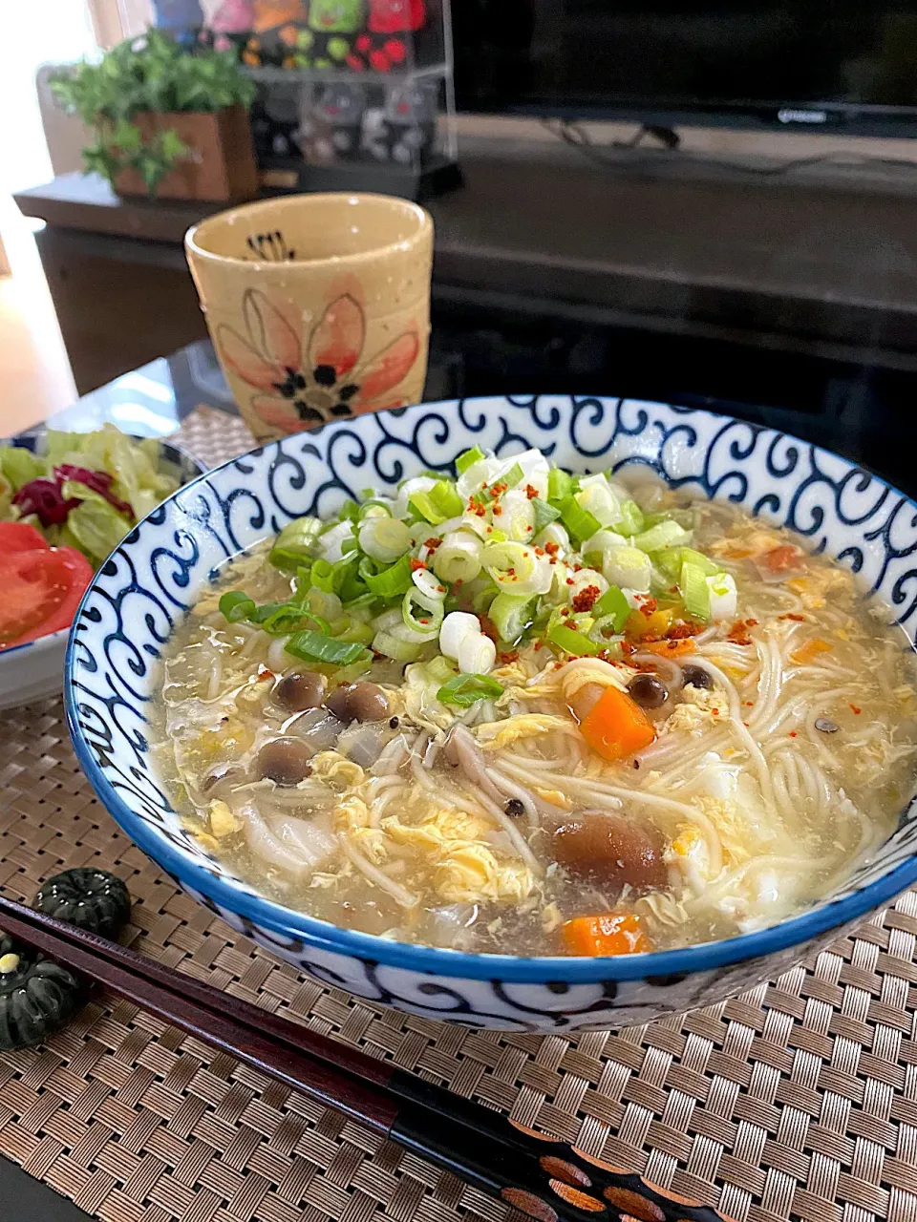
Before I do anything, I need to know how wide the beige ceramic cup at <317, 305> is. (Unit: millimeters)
The beige ceramic cup at <317, 305> is approximately 71 millimeters in width.

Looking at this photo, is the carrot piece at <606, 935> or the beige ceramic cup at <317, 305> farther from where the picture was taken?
Of the carrot piece at <606, 935> and the beige ceramic cup at <317, 305>, the one farther from the camera is the beige ceramic cup.

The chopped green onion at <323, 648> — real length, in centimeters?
At full length, the chopped green onion at <323, 648> measures close to 2.1 centimeters.

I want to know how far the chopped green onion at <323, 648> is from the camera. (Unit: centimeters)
From where the picture was taken, the chopped green onion at <323, 648> is about 39.4 centimeters away.

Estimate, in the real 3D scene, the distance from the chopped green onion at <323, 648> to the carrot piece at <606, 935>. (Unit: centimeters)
The estimated distance from the carrot piece at <606, 935> to the chopped green onion at <323, 648> is 11.0 centimeters.

